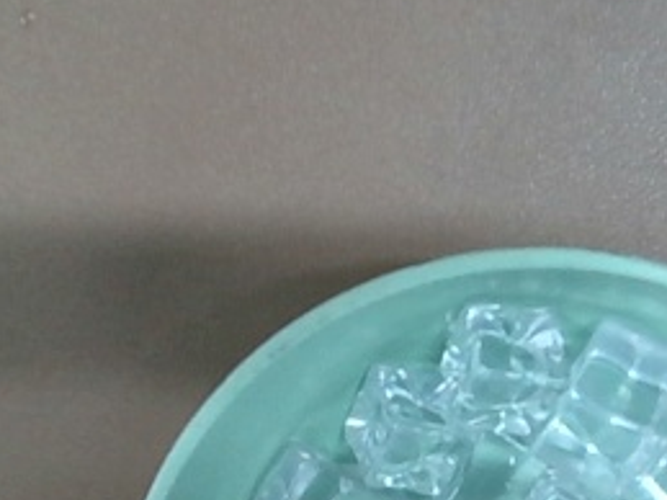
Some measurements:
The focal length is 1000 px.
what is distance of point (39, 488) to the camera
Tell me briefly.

Estimated at 21.9 cm.

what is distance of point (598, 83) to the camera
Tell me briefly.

Estimated at 19.6 cm.

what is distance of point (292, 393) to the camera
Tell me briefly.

Estimated at 17.4 cm.

